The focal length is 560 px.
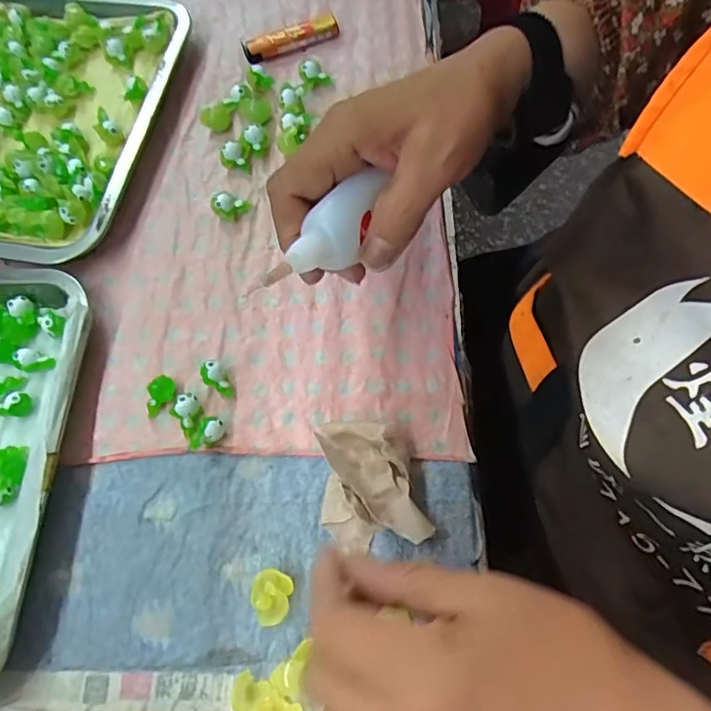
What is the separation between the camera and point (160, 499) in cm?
33.5

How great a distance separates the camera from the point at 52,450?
1.080 ft

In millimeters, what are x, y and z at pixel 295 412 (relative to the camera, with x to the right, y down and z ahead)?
(-38, 36, 349)

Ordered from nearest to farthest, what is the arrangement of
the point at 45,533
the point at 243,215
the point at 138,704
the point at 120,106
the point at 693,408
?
1. the point at 693,408
2. the point at 138,704
3. the point at 45,533
4. the point at 243,215
5. the point at 120,106

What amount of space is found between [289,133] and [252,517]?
0.275 m

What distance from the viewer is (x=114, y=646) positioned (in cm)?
30.6

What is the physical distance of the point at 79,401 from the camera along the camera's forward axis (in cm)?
36.3

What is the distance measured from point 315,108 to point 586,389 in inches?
11.49

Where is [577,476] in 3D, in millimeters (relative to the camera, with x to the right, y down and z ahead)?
(142, 77, 357)

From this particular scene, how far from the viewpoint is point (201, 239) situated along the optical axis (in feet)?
1.325

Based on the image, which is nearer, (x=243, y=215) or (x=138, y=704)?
(x=138, y=704)

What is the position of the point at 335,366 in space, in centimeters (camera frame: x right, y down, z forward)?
(-1.3, 0.7, 36.1)

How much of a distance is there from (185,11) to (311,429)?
35.7cm

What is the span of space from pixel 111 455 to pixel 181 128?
25.7cm

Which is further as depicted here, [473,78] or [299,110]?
[299,110]

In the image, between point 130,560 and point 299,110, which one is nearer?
point 130,560

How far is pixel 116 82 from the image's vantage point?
456mm

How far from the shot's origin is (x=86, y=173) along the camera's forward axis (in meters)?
0.409

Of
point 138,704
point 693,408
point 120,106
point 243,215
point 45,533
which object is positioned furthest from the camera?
point 120,106

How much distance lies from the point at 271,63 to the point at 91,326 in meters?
0.255

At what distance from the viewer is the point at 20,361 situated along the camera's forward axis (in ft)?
1.178

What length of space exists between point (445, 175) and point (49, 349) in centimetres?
28.1

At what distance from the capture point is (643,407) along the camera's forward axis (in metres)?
0.269
